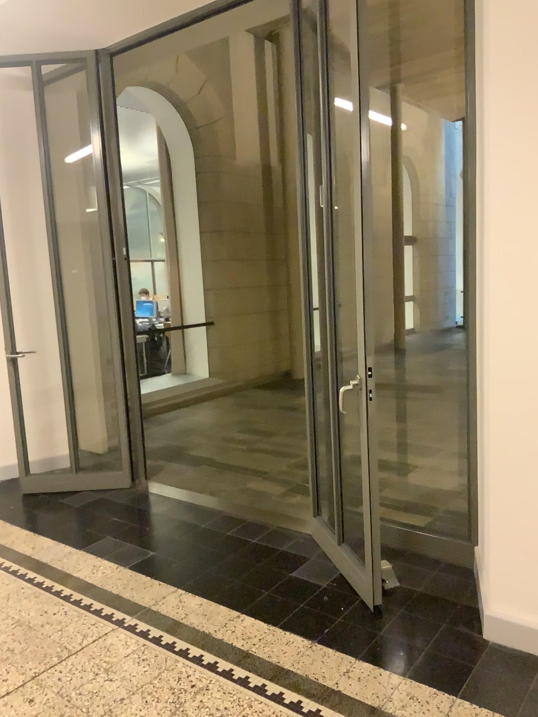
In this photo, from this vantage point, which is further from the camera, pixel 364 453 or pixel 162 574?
pixel 162 574

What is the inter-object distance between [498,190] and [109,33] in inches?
120

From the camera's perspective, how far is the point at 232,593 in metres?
2.88

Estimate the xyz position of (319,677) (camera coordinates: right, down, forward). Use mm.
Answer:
(196, 1243, 2271)

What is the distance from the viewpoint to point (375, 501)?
8.84 feet

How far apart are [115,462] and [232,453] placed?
0.97 m

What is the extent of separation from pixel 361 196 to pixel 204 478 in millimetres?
2726

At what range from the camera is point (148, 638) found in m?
2.56

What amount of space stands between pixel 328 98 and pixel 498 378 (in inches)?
61.3

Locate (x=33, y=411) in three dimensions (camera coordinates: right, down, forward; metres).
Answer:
(-1.80, 0.47, 4.60)

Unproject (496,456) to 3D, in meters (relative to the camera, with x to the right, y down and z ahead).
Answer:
(0.90, 0.42, 2.35)

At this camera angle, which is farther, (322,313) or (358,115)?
(322,313)

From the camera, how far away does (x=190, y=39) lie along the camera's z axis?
155 inches

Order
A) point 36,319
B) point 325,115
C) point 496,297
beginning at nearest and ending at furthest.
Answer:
point 496,297, point 325,115, point 36,319

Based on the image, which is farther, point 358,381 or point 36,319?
point 36,319

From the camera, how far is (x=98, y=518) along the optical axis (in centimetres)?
385

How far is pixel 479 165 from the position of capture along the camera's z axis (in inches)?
89.1

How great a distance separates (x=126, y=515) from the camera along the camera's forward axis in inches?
153

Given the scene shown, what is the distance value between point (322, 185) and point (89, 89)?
1.96 metres

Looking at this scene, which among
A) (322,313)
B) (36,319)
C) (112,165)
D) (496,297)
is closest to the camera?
(496,297)

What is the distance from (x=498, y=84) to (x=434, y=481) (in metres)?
2.69

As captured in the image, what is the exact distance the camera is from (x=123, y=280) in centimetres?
427

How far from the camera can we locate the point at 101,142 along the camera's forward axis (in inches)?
162
